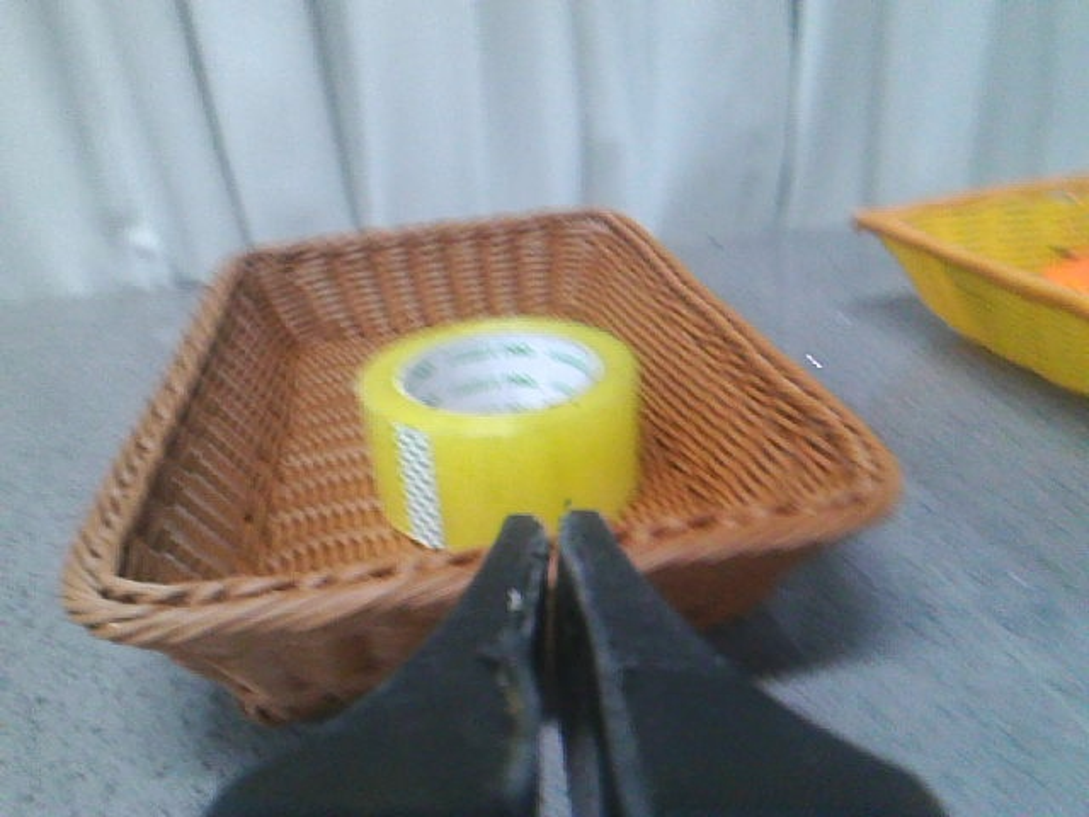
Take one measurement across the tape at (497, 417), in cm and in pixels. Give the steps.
Physical span ≈ 10.3 cm
Edges: (371, 452), (637, 404)
Span in pixels = √((637 − 371)² + (452 − 404)²) = 270 px
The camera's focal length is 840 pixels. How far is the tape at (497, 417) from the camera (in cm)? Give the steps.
Depth = focal length × physical span ÷ span in pixels = 840 × 10.3 ÷ 270 = 32.0 cm
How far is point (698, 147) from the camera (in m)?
0.649
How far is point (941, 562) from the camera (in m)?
0.316
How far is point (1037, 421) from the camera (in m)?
0.402
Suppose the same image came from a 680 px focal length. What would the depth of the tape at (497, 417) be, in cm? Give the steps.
Depth = focal length × physical span ÷ span in pixels = 680 × 10.3 ÷ 270 = 25.9 cm
